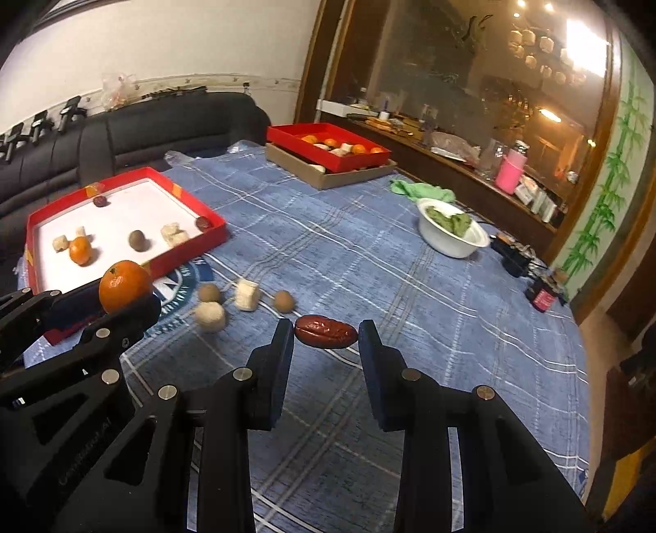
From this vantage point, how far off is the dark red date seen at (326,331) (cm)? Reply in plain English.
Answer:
I'd say 11.7 cm.
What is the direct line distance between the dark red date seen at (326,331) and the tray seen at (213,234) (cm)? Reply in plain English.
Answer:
Looks like 22.8 cm.
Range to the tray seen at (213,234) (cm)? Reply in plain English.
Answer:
28.6 cm from the camera.
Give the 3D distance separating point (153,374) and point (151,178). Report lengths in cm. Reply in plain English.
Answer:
approx 37.7 cm
